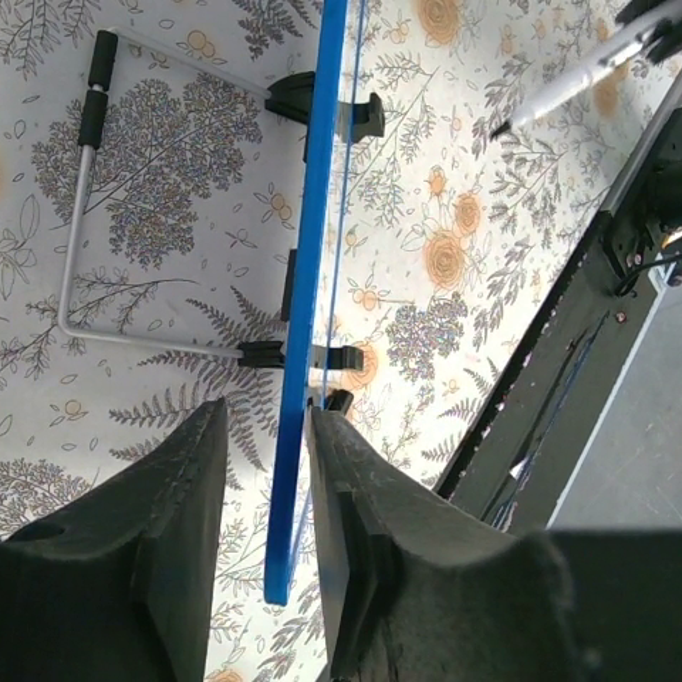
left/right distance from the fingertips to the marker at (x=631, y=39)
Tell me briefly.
From here, 11.8 cm to the right.

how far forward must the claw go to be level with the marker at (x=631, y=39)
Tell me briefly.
I'd say 12.3 cm.

